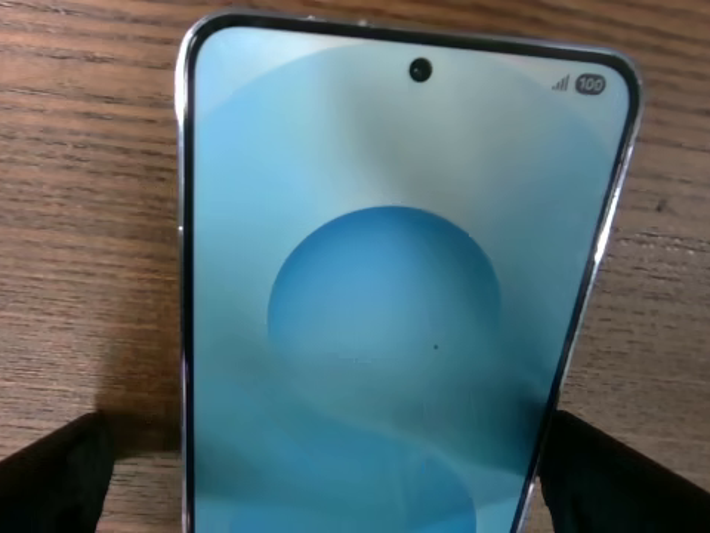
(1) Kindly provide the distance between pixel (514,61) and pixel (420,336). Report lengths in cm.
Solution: They're about 5 centimetres apart.
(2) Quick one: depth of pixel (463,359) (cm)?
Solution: 9 centimetres from the camera.
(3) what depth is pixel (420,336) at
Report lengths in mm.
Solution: Looks like 85 millimetres.
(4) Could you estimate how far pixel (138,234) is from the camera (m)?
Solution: That's 0.08 metres.
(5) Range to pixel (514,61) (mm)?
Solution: I'd say 74 millimetres.
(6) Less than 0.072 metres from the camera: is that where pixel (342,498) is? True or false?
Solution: False.
